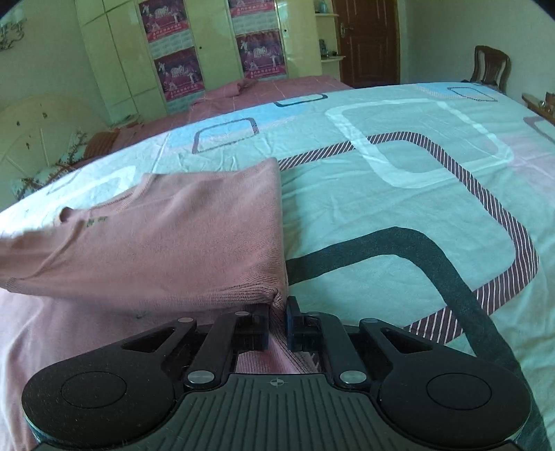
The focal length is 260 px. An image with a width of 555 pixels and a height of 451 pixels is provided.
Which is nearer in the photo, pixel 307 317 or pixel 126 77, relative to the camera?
pixel 307 317

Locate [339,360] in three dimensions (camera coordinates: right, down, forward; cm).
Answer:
(1.7, 3.3, 6.4)

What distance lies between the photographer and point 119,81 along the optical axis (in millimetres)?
1734

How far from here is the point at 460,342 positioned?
0.122 m

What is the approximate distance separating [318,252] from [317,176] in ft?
0.342

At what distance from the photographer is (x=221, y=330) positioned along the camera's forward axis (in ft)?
0.273

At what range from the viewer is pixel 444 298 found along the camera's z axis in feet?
0.480

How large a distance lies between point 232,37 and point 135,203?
224.1 centimetres

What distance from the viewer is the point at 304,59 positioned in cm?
195.6

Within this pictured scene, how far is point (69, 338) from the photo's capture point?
0.477ft

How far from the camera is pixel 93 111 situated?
1.643m

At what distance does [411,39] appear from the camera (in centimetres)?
207.6

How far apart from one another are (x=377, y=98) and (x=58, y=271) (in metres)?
0.560

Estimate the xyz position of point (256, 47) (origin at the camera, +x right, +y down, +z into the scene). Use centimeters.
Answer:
(-18.5, -169.8, 181.5)

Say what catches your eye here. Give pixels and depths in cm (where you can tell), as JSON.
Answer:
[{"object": "wooden chair", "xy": [491, 68]}, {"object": "bedspread", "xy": [399, 208], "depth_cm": 21.3}, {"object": "sweater", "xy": [173, 243], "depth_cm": 19.3}, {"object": "brown door", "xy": [368, 38], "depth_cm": 217.9}]

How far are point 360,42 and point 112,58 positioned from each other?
2.600 meters

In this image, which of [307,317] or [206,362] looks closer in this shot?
[206,362]
